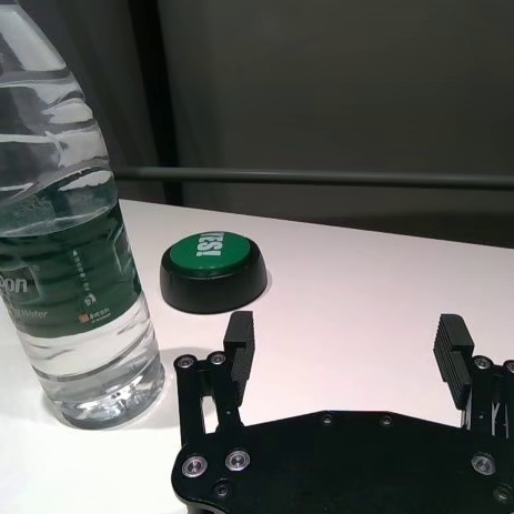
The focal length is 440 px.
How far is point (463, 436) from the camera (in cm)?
11.1
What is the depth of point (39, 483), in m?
0.22
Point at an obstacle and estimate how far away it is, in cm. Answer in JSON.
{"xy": [53, 222], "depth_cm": 17.1}
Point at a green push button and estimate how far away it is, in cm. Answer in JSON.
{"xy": [214, 270], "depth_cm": 32.3}
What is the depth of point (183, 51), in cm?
86.1
